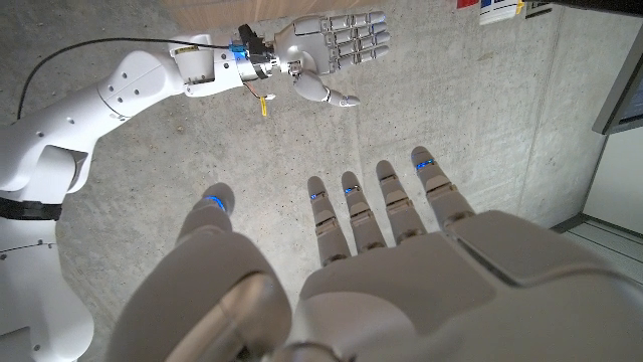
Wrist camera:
**distance camera the spot at pixel [371, 186]**
111.5 cm

**distance camera the spot at pixel [197, 185]**
85.6 cm

**distance camera the spot at pixel [409, 113]**
105.0 cm

**distance camera the spot at pixel [584, 67]**
133.9 cm

